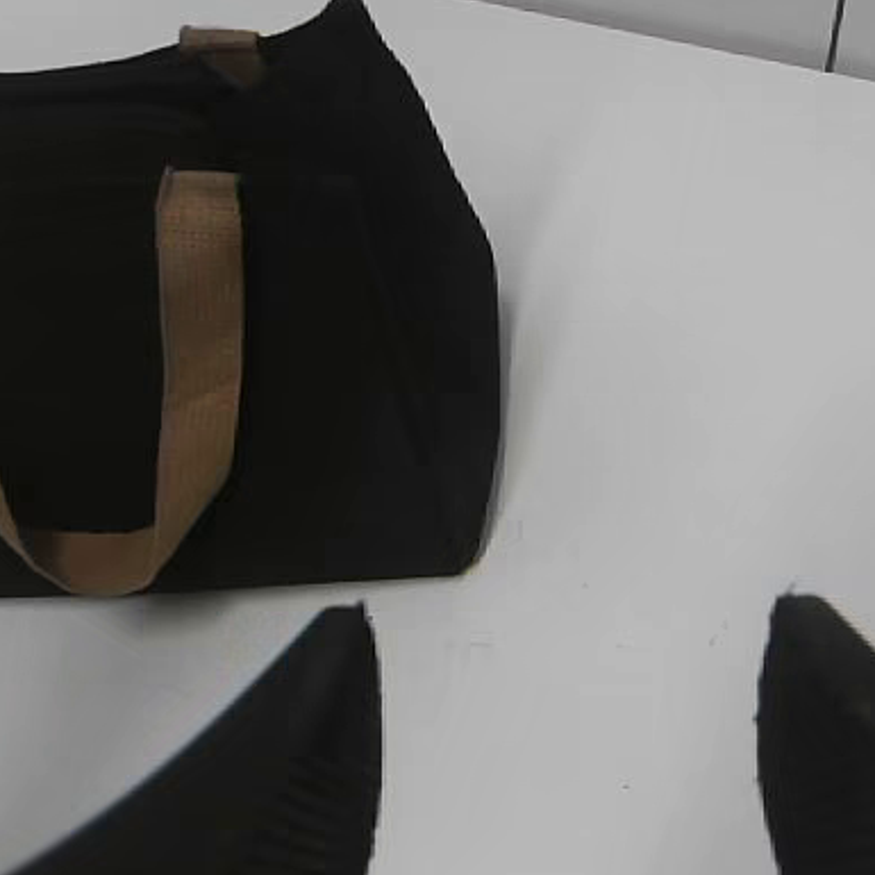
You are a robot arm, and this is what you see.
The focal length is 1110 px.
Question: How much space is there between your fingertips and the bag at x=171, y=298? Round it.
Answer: roughly 28 centimeters

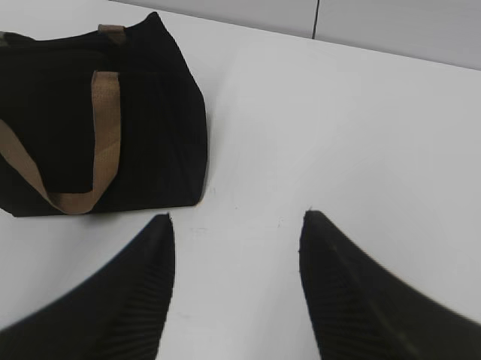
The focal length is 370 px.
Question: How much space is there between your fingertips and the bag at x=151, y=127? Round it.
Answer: roughly 28 centimeters

